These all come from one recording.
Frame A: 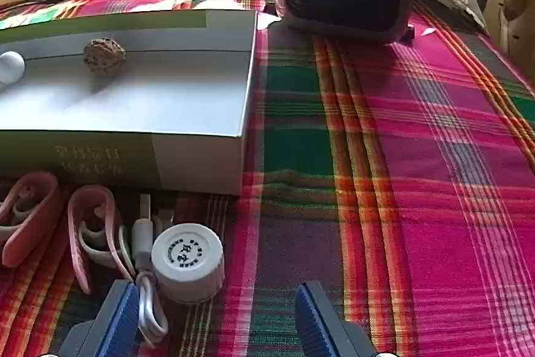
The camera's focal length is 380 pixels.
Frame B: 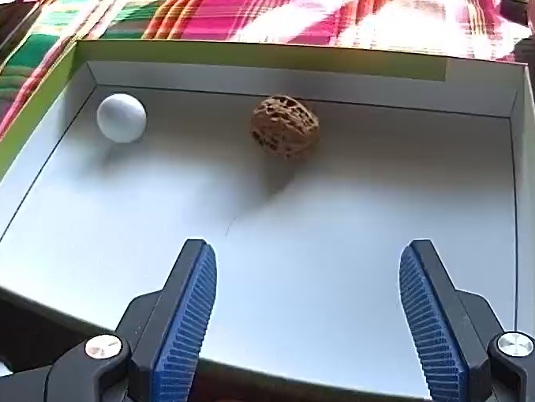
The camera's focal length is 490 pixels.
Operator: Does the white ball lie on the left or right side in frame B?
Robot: left
